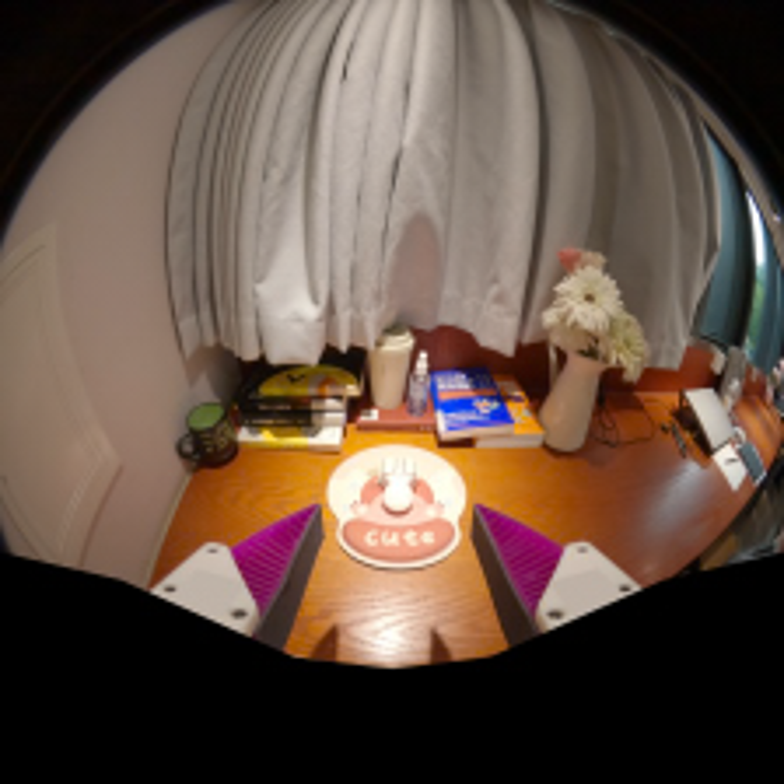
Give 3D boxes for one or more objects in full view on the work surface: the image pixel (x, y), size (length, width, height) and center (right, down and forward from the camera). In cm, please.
pink cartoon placemat: [393, 505]; [24.0, 21.8, 3.2]; [1.2, 16.8, 46.8] cm
yellow book: [302, 439]; [21.8, 4.0, 3.0]; [-20.2, 9.3, 56.7] cm

